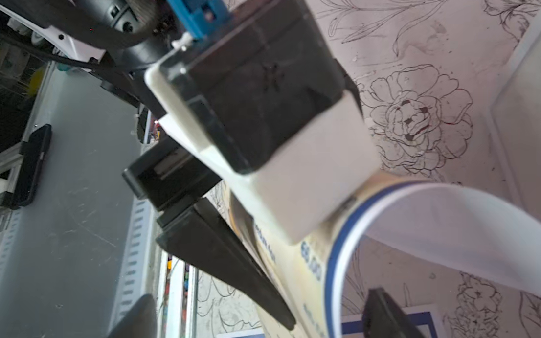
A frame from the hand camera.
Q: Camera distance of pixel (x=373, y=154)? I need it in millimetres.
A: 80 millimetres
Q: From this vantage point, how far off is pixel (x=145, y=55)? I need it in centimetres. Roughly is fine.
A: 14 centimetres
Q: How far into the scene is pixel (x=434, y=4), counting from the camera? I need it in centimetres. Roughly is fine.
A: 35 centimetres
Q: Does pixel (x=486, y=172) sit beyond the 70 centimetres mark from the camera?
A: no
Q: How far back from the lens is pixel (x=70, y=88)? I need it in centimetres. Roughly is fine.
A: 76 centimetres
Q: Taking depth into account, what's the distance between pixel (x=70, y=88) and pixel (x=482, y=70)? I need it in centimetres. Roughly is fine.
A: 82 centimetres
